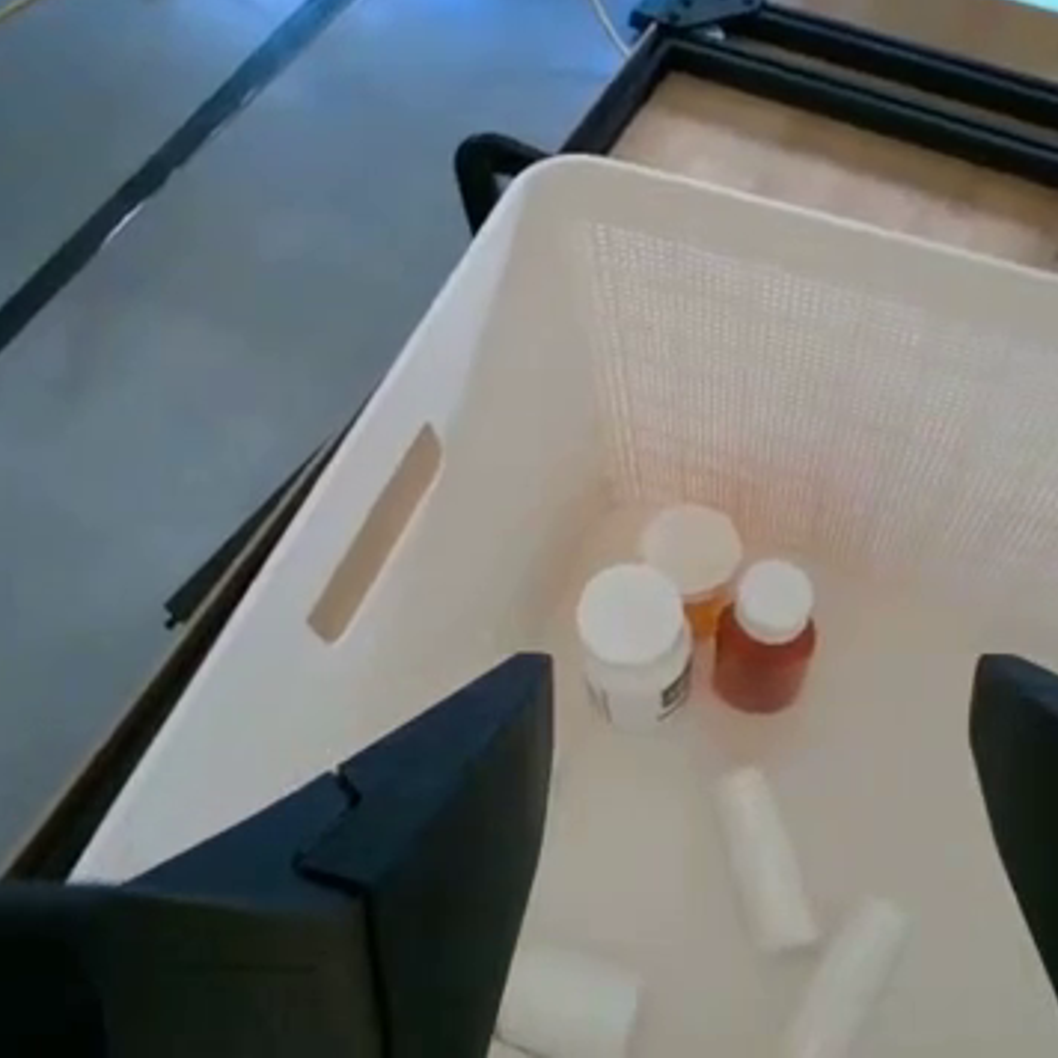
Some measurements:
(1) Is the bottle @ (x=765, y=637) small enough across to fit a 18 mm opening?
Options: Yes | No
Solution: No
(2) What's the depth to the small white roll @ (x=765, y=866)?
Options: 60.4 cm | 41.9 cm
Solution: 41.9 cm
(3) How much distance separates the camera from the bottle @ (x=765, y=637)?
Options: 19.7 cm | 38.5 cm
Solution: 38.5 cm
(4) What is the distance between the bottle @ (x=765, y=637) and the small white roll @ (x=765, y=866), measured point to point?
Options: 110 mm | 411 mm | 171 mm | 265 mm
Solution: 110 mm
